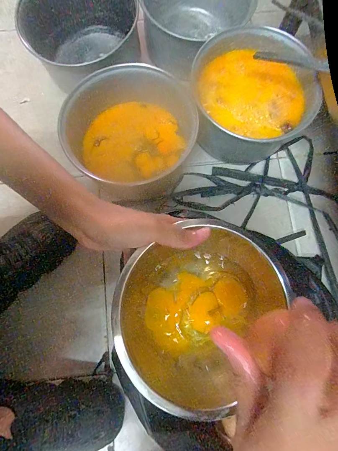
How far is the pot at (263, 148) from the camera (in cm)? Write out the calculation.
Opposite edges: (250, 27), (250, 164)
Real size ~ 27.6 cm
Apparent size = 164 - 27 = 137 px
Focal length ~ 250 px
Distance from the camera = focal length * real size / apparent size = 250 * 27.6 / 137 = 50.4 cm
